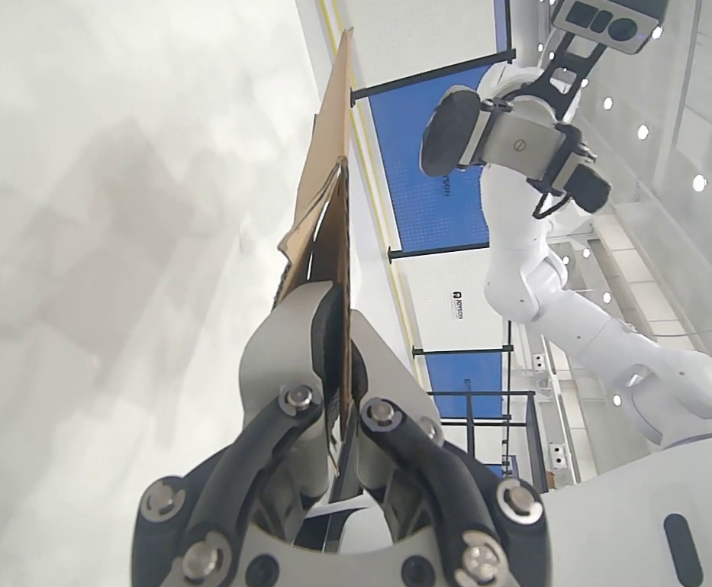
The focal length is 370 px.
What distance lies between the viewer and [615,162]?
5405 millimetres

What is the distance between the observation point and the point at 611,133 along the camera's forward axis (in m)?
5.466

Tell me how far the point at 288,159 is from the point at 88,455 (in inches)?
15.03

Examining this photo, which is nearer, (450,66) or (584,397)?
(450,66)

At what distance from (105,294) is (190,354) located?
8.0 cm

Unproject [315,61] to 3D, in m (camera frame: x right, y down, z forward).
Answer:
(-0.255, -1.461, 2.343)

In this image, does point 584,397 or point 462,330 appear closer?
point 462,330

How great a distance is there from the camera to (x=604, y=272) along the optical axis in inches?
208.97

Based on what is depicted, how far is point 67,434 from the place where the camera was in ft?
0.568

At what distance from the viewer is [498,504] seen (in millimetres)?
69

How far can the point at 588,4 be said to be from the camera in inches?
9.51

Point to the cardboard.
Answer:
[330, 136]

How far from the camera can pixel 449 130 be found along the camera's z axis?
0.939 feet

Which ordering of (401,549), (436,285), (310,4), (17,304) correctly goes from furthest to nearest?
(436,285)
(310,4)
(17,304)
(401,549)

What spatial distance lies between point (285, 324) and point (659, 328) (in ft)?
18.281

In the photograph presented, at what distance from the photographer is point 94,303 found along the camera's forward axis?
19.7 cm

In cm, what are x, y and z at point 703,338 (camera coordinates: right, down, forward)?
(394.2, 49.8, 400.8)

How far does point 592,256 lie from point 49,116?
21.481 ft
